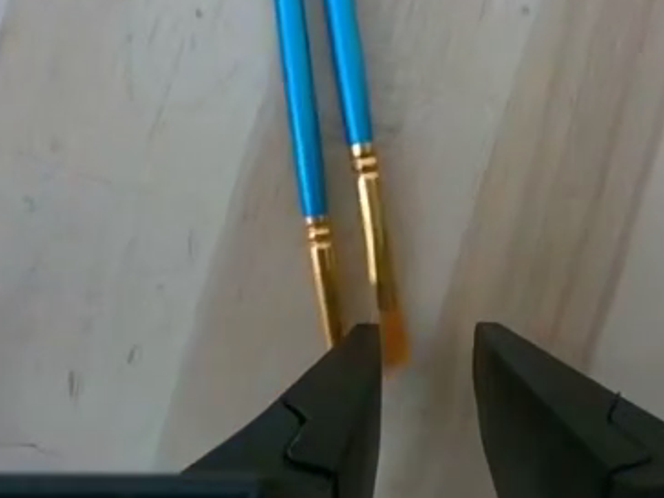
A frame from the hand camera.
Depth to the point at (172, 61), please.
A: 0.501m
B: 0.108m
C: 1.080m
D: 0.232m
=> B
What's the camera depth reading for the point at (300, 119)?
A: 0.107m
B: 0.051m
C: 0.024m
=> A
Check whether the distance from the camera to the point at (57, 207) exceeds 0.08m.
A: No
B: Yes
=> B
